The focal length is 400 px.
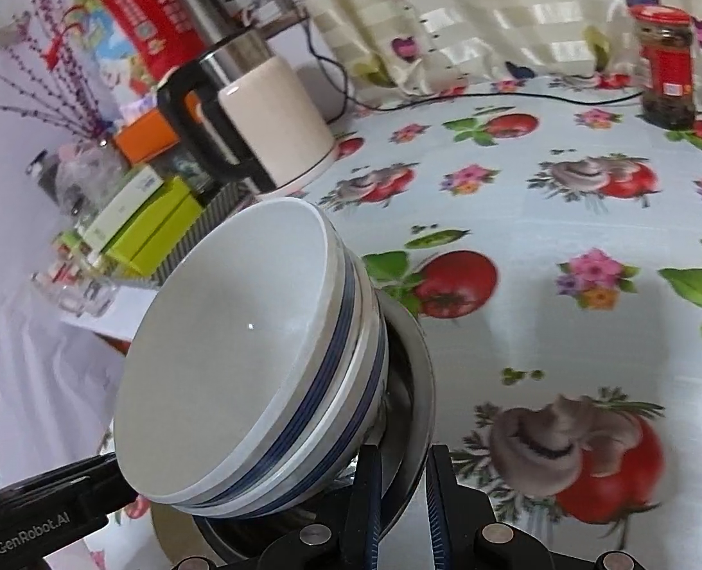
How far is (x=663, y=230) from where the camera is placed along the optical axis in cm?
22.6

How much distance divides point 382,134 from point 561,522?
0.519m

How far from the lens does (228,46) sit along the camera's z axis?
42.4cm

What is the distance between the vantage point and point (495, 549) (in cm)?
6.0

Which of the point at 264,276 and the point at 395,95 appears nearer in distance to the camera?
the point at 264,276

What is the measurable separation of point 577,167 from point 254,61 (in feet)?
1.324

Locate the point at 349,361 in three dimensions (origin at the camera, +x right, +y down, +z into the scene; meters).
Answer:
(-0.001, 0.021, 0.106)

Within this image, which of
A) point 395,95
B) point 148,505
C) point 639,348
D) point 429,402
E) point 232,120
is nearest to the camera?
point 429,402

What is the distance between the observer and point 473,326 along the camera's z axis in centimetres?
25.3

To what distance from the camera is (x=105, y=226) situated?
0.506 m

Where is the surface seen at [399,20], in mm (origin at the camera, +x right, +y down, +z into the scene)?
(57, -395, 487)

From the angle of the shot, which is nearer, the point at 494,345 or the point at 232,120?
the point at 494,345

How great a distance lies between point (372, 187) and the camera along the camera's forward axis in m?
0.436

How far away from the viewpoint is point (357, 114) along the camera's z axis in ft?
2.116

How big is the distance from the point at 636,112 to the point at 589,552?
450 mm

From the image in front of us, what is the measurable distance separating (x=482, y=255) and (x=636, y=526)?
0.218 m

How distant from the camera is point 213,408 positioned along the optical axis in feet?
0.487

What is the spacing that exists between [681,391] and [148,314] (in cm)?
27.3

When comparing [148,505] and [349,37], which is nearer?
[148,505]

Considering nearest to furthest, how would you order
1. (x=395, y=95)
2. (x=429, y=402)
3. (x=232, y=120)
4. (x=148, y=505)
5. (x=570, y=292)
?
(x=429, y=402) → (x=570, y=292) → (x=148, y=505) → (x=232, y=120) → (x=395, y=95)

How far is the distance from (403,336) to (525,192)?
245mm

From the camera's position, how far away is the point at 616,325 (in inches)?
7.93

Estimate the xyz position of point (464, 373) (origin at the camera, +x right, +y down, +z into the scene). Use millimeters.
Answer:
(70, 54, 233)
